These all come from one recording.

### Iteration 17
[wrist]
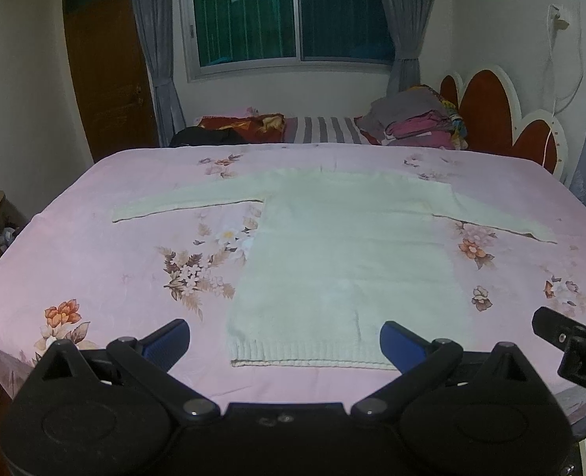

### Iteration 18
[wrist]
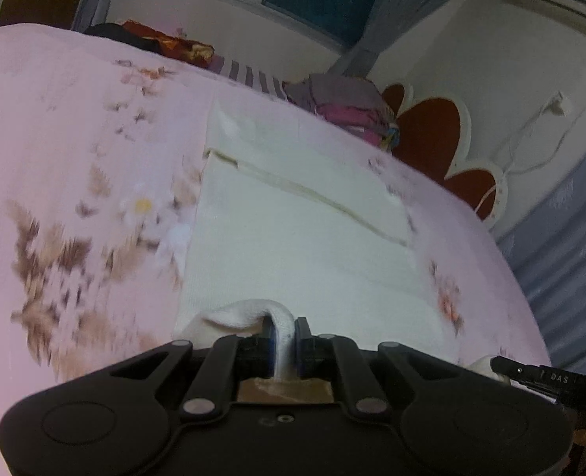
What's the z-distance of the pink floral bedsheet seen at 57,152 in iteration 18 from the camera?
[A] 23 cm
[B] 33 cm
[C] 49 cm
[A]
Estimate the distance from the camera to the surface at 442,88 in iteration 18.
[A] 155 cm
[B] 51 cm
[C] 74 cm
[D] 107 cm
[A]

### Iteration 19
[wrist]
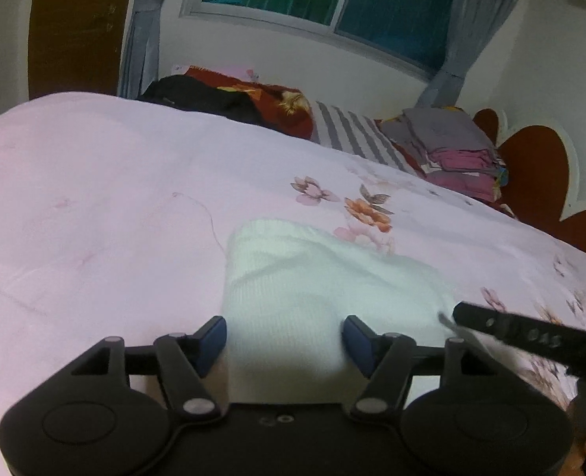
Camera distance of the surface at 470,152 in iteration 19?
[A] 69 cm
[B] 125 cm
[B]
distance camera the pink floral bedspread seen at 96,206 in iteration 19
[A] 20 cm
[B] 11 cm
[A]
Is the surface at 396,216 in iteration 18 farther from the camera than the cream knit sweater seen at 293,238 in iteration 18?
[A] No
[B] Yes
[B]
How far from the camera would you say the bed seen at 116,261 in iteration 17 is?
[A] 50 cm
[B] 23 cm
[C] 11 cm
[A]
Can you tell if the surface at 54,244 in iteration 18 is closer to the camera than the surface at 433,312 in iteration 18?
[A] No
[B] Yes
[B]
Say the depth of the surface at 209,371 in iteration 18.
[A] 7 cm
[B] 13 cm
[A]
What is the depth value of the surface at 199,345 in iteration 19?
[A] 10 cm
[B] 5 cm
[A]
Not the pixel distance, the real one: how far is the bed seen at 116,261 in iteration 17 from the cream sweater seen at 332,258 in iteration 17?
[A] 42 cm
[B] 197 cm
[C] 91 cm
[A]
